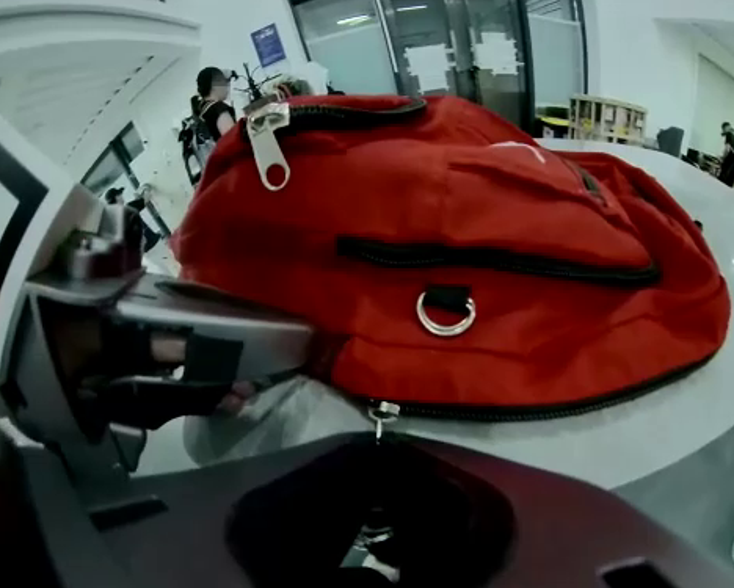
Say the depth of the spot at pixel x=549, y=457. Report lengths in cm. Looks like 8.0 cm.
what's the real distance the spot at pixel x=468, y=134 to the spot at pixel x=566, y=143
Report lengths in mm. About 517 mm.
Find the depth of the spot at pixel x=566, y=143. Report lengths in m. Looks like 0.430 m.
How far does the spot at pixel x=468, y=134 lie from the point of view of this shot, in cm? 19.2 cm from the camera.
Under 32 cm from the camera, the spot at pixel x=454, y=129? yes
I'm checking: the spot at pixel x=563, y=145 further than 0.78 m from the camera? no
